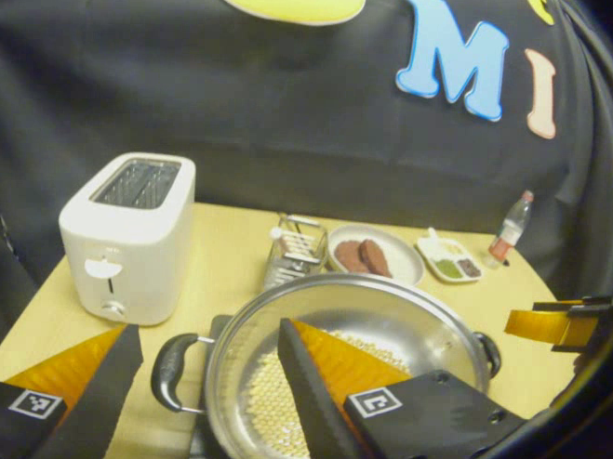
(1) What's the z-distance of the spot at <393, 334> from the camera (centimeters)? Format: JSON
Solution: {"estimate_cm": 36.0}
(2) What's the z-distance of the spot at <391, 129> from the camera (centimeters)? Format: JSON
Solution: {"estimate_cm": 60.3}
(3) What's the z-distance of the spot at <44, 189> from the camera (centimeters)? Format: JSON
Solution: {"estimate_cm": 47.3}
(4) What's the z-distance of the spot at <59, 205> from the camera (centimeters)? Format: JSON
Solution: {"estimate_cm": 51.2}
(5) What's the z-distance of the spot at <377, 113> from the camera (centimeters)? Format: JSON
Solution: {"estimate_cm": 57.7}
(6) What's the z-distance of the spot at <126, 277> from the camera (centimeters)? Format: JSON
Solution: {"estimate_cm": 26.7}
